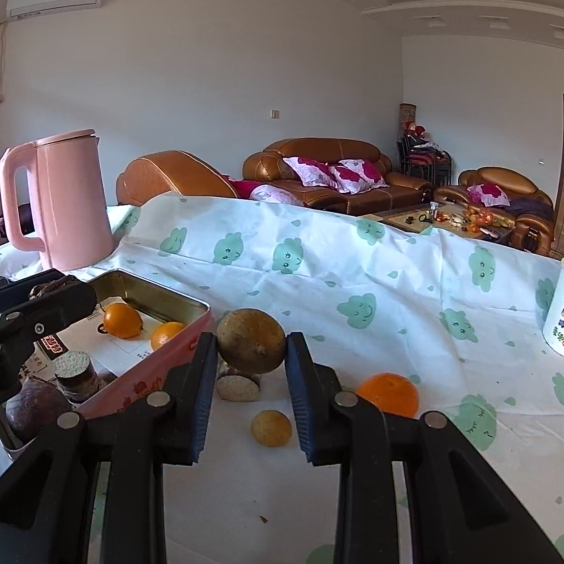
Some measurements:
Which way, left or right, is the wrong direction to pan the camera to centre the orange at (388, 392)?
left

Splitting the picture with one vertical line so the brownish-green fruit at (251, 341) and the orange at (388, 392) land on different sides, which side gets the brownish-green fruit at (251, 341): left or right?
left

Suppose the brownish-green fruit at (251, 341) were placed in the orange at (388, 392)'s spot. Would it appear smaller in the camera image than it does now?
yes

